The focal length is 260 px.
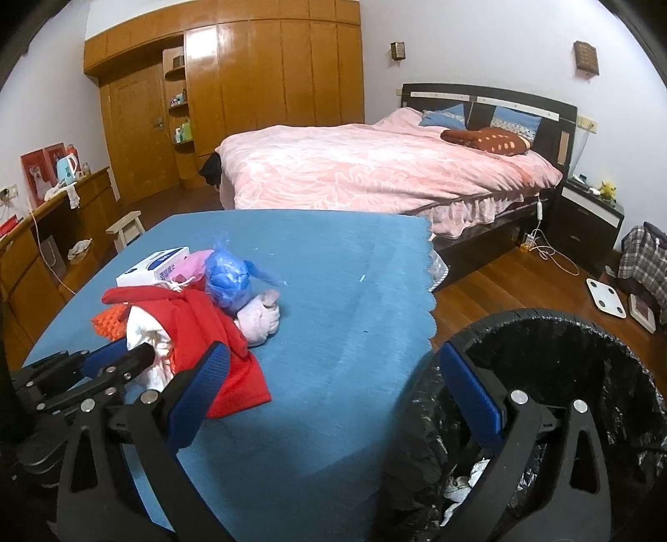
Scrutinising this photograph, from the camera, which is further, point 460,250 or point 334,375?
point 460,250

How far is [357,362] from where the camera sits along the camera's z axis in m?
0.208

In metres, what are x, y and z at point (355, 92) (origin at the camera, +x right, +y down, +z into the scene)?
(0.286, -2.470, 2.842)

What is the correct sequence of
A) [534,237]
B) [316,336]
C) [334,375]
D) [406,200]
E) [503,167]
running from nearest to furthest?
[334,375] < [316,336] < [406,200] < [503,167] < [534,237]

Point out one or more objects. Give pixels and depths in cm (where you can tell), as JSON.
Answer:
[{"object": "black-lined bin", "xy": [542, 317], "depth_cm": 20.2}, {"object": "small stool", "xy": [125, 229], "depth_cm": 136.1}, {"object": "nightstand", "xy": [584, 221]}, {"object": "white scale", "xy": [605, 298]}, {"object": "pale pink wad", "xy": [261, 321], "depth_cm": 21.8}, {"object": "bed", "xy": [375, 175], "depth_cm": 68.2}]

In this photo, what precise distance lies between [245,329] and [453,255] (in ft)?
2.882

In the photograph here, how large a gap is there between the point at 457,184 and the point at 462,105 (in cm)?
168.2

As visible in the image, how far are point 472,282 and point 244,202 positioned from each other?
0.983m

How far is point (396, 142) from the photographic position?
1.108 metres

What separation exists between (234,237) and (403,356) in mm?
330

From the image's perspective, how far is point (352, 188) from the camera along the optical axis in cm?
65.5

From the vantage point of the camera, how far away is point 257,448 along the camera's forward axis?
0.146m

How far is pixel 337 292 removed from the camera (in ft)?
0.929

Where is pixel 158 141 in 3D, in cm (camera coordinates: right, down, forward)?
(-232.5, -173.3, 243.3)

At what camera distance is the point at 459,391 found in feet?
0.283

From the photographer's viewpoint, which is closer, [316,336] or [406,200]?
[316,336]

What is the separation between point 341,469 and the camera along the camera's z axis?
134 millimetres

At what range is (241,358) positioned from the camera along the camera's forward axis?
0.186 meters
